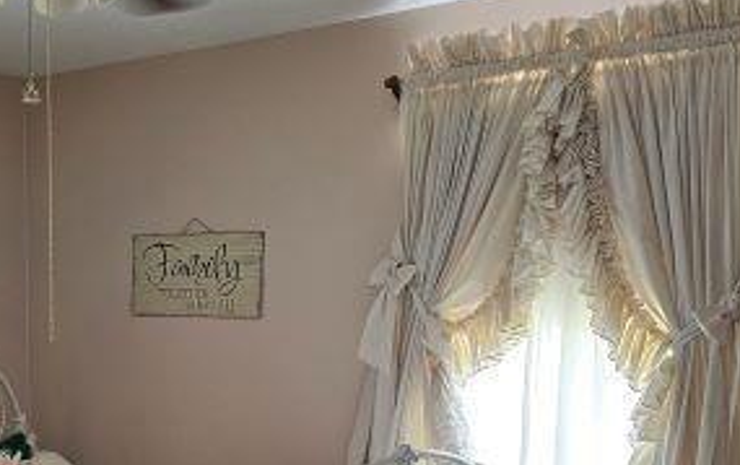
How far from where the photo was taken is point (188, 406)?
4.05m

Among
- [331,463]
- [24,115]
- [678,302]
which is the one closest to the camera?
[678,302]

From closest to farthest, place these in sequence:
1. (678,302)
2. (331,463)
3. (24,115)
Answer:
1. (678,302)
2. (331,463)
3. (24,115)

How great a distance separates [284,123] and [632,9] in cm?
123

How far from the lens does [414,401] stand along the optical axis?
11.4ft

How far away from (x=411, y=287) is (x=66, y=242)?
1.63m

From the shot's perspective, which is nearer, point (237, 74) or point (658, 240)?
point (658, 240)

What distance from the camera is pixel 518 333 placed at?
3.37 metres

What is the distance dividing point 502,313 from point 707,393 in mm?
629

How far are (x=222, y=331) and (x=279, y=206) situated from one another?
52cm

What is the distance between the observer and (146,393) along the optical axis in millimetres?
4152

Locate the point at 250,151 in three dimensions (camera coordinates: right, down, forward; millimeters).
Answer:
(-438, -293, 3983)

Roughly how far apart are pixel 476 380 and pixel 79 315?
1751 millimetres

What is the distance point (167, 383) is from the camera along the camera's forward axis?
162 inches

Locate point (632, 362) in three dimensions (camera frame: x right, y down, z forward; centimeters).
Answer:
(73, 37, 321)

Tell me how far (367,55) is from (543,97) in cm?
70

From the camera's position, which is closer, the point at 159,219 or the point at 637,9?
the point at 637,9

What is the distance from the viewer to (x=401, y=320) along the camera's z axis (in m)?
3.53

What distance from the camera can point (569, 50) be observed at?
11.1ft

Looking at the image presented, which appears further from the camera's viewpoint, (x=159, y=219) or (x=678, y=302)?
(x=159, y=219)

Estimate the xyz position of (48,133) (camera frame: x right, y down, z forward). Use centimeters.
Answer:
(-134, -42, 444)

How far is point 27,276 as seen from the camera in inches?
173

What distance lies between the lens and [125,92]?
4.27 m
